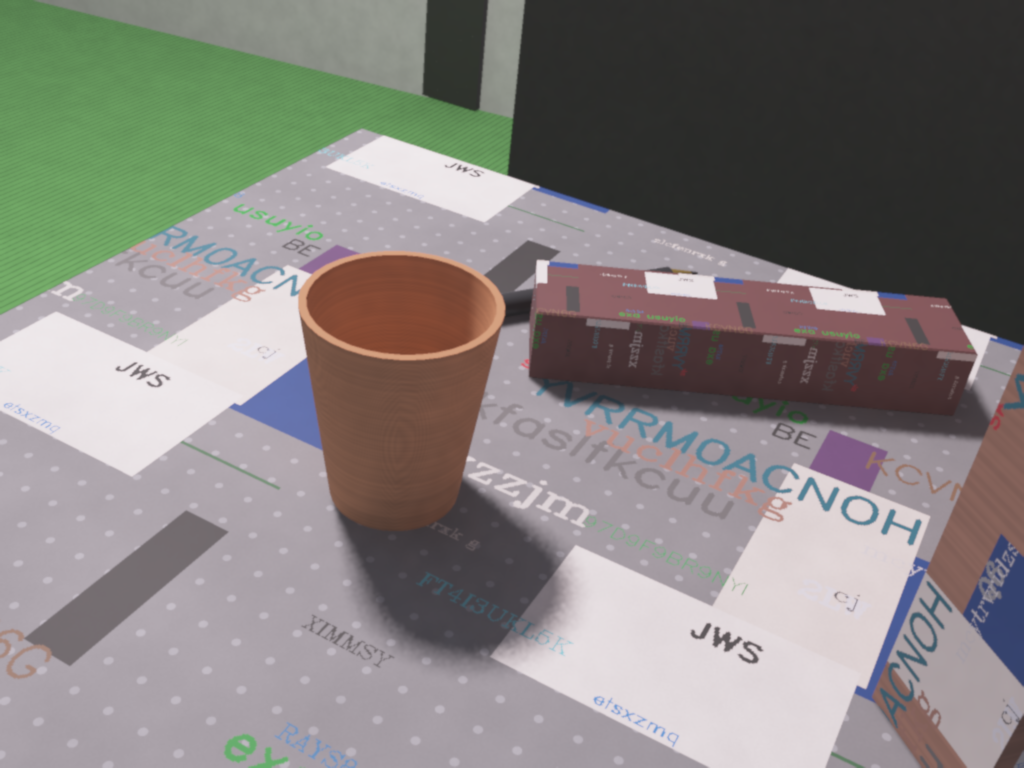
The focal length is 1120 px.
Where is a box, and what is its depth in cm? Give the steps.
Position in the image: (747, 338)
Endpoints: (530, 318), (975, 359)
Apparent span = √((975 − 530)² + (359 − 318)²) = 447 px
Physical span ≈ 20.7 cm
Distance from the camera = focal length × physical span / apparent span = 1120 × 20.7 / 447 = 51.9 cm
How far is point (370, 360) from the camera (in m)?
0.38
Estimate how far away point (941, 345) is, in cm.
51.8
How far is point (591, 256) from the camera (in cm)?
63.3
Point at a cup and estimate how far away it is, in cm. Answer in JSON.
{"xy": [394, 400], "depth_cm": 38.9}
